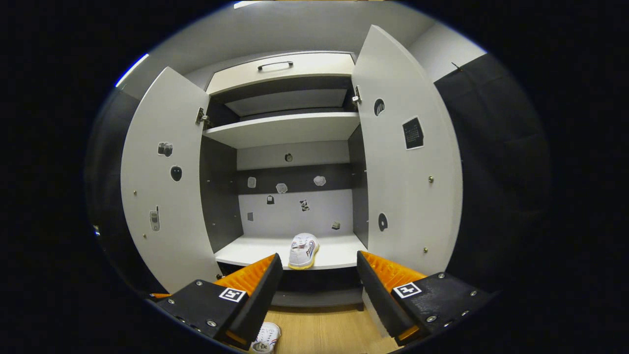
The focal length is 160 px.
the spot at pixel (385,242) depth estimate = 26 centimeters.
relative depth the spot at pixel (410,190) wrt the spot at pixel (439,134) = 7 centimeters.
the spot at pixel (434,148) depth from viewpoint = 13 centimeters.
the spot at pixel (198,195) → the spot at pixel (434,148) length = 53 centimeters.
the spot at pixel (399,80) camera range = 15 centimeters.
